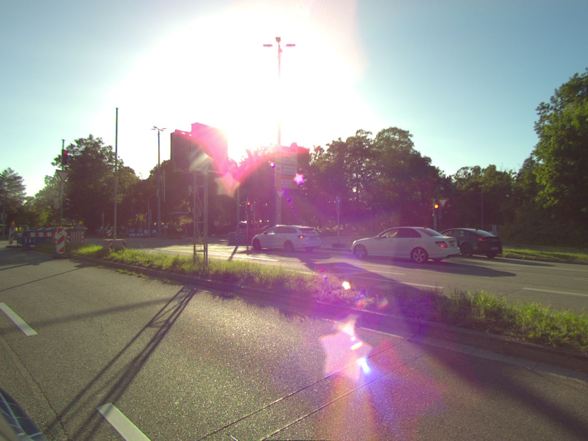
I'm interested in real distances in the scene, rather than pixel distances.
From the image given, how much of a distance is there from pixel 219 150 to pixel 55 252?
12.9m

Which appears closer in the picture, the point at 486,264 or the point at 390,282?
the point at 390,282

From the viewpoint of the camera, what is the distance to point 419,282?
903 centimetres

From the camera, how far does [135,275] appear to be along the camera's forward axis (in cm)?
1059

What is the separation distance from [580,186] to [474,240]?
37.8ft

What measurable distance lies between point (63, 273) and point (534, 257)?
65.2 ft

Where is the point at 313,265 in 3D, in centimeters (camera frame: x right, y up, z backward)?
(72, -156, -1314)

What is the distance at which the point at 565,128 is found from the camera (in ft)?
76.6

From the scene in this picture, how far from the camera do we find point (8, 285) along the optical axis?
9.19 meters

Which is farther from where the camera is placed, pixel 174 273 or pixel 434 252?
pixel 434 252

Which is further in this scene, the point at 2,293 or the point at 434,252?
the point at 434,252

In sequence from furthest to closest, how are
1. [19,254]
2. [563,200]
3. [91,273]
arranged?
[563,200], [19,254], [91,273]

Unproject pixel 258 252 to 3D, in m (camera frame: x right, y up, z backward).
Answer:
(-1.88, -1.68, -19.69)

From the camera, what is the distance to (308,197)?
231ft

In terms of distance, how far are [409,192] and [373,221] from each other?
31.8 ft

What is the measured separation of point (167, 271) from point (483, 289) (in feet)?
26.2

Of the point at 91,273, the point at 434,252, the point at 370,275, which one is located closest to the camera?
the point at 370,275

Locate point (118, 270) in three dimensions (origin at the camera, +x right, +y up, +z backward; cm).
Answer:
(-564, -156, -1186)

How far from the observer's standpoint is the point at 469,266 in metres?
13.4

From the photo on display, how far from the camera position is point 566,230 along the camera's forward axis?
23589 millimetres

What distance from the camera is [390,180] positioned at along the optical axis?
79.4 metres

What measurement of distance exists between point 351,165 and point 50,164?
5436 cm

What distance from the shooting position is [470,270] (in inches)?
478
